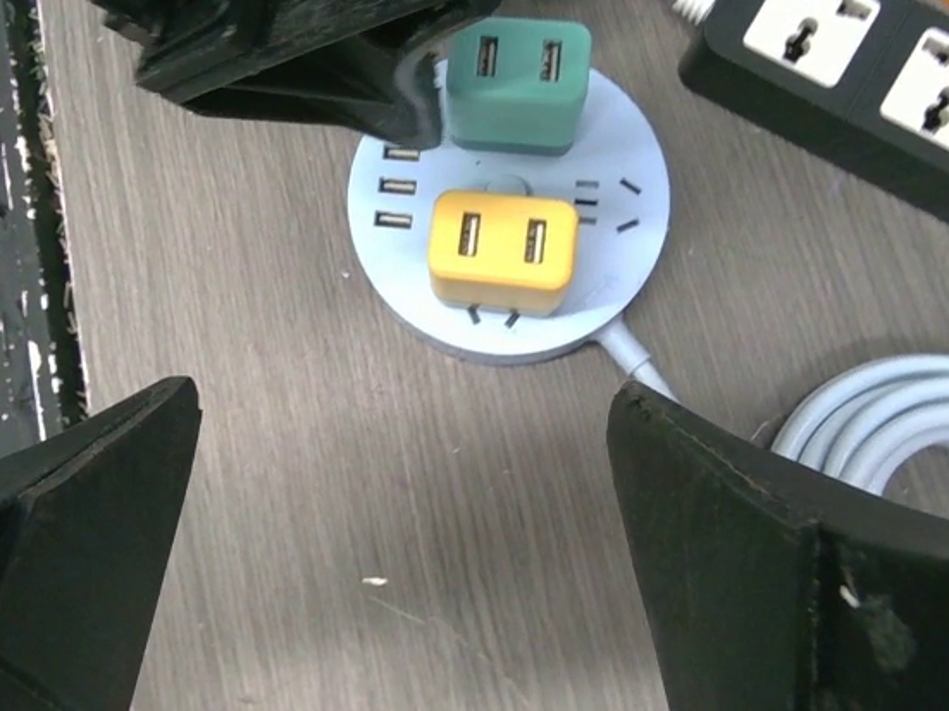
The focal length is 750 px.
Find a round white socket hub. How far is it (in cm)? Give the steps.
Pixel: (610, 176)
Edge pixels: (368, 275), (669, 186)
Size in pixels = sqrt((669 - 368)**2 + (275 - 186)**2) = 314 px
True size ~ 10.4 cm
Distance = focal length * true size / size in pixels = 750 * 10.4 / 314 = 24.8 cm
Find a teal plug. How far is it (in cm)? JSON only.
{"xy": [519, 66], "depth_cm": 20.9}
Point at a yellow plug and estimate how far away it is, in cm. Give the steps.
Pixel: (503, 236)
Edge pixels: (430, 244), (574, 260)
Size in pixels = sqrt((574 - 430)**2 + (260 - 244)**2) = 145 px
True size ~ 3.9 cm
Distance = focal length * true size / size in pixels = 750 * 3.9 / 145 = 20.2 cm
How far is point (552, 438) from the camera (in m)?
0.265
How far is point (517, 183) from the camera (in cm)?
24.8
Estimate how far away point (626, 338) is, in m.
0.250
